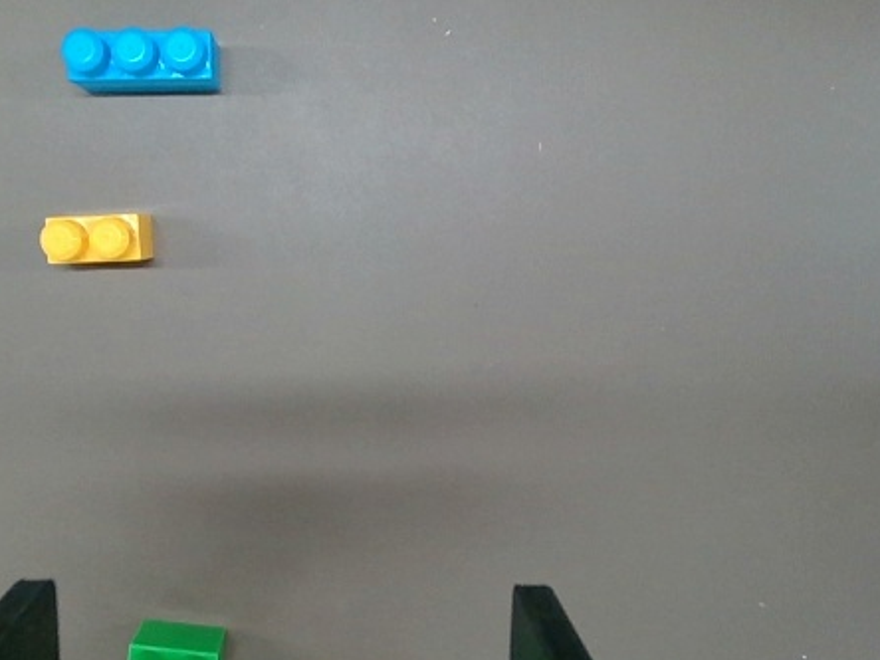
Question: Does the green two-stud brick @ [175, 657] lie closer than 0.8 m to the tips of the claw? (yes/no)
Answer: yes

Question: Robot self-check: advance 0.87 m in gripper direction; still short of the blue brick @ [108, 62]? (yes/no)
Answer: no

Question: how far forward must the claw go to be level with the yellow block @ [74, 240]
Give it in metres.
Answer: About 0.336 m along the axis.

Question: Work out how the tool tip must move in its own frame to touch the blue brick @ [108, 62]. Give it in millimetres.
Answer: Using the gripper's own axes, the move from the fingertips to the blue brick @ [108, 62] is 139 mm to the left, 193 mm up and 349 mm forward.

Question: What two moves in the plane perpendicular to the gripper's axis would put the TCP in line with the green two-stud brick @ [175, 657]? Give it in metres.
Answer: You'd move 0.103 m to the left and 0.210 m down.

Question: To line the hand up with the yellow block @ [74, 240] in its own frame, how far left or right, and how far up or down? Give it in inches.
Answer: To center the yellow block @ [74, 240] on the tool axis, the gripper moves 6.3 in to the left and 3.0 in up.

